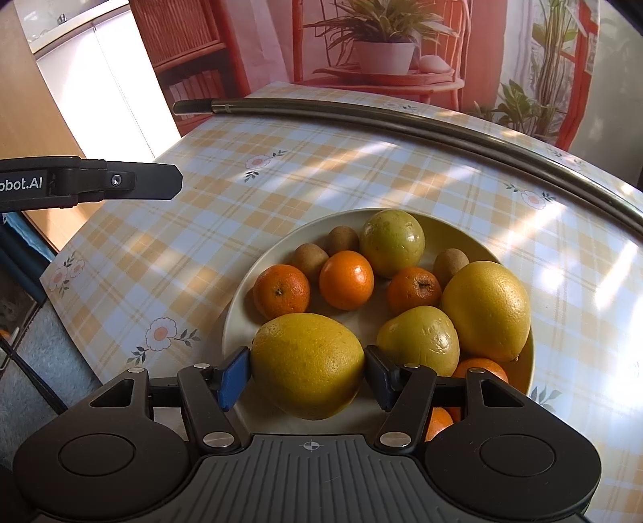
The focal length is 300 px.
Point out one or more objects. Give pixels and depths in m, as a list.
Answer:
- large yellow grapefruit (308,358): 0.117 m
- cream bowl (454,231): 0.204 m

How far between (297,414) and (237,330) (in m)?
0.084

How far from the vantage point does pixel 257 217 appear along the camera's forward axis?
28.3 cm

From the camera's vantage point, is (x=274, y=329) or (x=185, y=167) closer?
(x=274, y=329)

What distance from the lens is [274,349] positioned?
0.122 m

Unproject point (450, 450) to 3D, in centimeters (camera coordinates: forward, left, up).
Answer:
(5.0, -3.0, -3.5)

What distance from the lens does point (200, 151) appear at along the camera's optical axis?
0.389 metres

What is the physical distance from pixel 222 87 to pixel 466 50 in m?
0.600

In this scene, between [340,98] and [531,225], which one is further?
[340,98]

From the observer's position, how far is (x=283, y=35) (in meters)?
0.487

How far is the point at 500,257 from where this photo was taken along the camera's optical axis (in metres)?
0.219

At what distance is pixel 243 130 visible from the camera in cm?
40.4

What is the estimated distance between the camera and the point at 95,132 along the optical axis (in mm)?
818

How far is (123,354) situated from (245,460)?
8.68 inches

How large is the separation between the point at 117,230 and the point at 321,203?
0.825ft

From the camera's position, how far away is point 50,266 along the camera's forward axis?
30.7 centimetres

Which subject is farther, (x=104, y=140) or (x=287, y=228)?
(x=104, y=140)

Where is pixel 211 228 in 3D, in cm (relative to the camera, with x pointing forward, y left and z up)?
(28.5, 9.6, 5.3)
